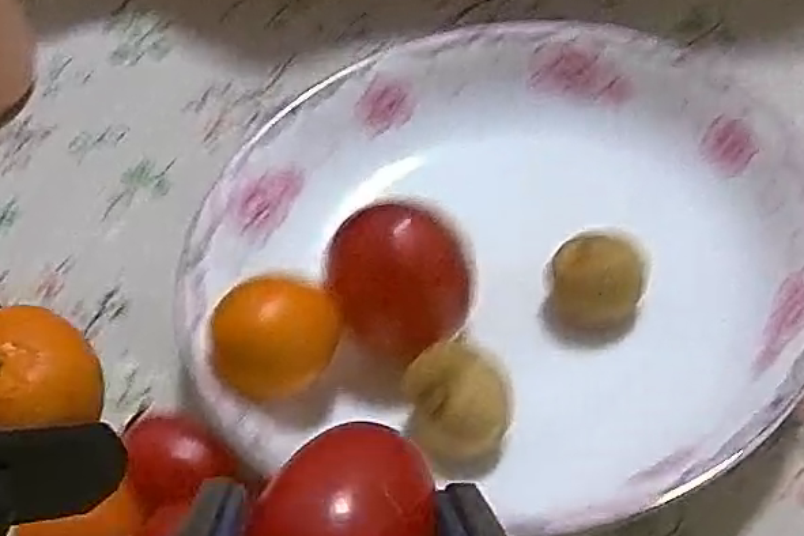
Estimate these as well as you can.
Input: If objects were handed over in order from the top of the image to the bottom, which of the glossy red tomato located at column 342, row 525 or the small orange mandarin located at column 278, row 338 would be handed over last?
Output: The glossy red tomato
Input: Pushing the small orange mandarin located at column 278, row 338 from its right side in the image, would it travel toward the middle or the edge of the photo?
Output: The edge
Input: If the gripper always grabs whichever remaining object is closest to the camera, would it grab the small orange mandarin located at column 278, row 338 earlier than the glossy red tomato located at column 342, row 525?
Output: No
